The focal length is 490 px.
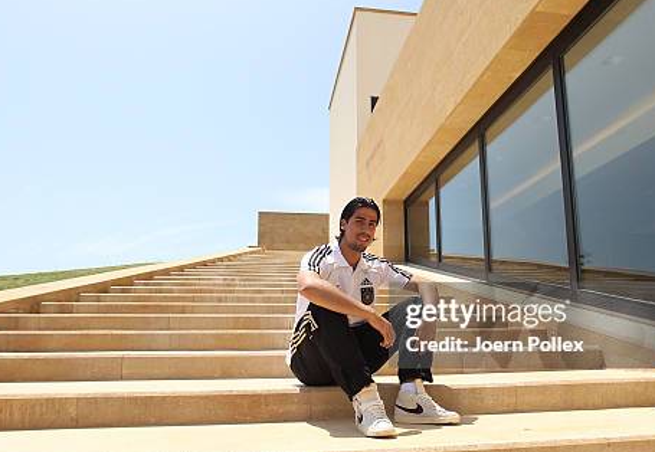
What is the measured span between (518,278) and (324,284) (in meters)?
3.48

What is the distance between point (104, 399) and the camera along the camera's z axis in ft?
7.52

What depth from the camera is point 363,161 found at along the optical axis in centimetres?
1287

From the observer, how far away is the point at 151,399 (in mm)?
2352

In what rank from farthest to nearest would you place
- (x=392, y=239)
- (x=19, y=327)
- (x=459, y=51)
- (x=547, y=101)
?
1. (x=392, y=239)
2. (x=459, y=51)
3. (x=547, y=101)
4. (x=19, y=327)

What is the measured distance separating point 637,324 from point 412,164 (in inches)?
196

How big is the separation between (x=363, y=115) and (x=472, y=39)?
348 inches

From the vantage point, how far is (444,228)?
25.4 feet

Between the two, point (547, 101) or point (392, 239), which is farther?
point (392, 239)

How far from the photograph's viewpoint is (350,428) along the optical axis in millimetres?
2291

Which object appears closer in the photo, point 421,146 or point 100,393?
point 100,393

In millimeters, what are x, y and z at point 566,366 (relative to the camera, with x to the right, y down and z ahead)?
(1749, 1030, 3691)

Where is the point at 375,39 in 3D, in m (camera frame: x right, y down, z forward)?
(1.41, -5.57, 14.82)

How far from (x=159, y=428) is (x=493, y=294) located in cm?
413

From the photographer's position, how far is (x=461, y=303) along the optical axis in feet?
17.4

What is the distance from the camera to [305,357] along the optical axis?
251cm

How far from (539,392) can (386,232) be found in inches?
294

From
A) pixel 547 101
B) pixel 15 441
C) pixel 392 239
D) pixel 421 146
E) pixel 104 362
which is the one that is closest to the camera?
pixel 15 441

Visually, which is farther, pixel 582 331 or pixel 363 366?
pixel 582 331

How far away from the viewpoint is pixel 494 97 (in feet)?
18.5

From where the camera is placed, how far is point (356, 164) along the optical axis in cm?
1421

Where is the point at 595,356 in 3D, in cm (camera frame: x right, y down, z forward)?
(195, 95, 367)

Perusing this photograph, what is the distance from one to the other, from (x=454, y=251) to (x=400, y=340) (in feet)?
15.8
